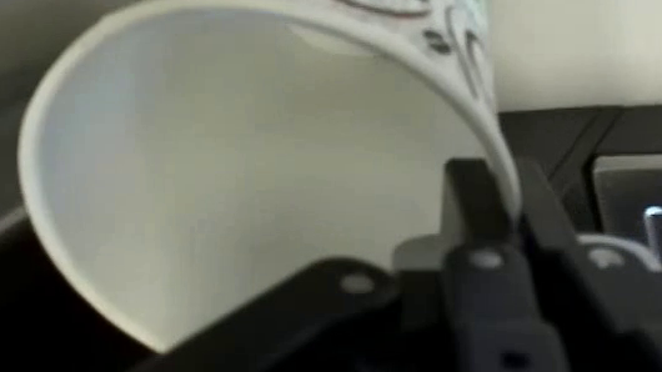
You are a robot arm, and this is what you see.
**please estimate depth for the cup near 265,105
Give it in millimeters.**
207 millimeters

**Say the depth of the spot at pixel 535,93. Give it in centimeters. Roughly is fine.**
30 centimeters

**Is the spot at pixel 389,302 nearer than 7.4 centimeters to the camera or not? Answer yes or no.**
No

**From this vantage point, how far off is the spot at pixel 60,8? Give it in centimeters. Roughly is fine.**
24 centimeters

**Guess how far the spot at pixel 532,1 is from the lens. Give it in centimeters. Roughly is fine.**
28 centimeters

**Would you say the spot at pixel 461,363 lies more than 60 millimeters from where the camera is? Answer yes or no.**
Yes

